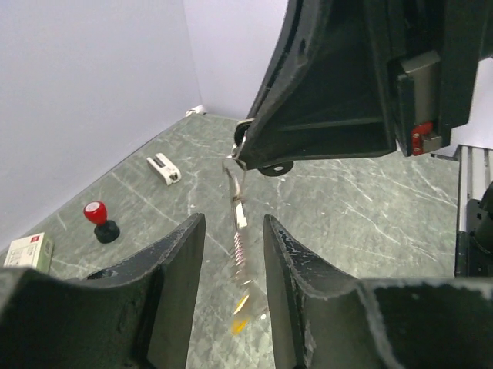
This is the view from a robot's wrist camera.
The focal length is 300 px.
Determine the physical width of the white clip at (x=159, y=164).
a: 0.9 cm
b: 4.3 cm
c: 2.0 cm
-> b
From the camera's point of view, which is nearer: the white clip at (x=159, y=164) or the small box?
a: the small box
b: the white clip
-> a
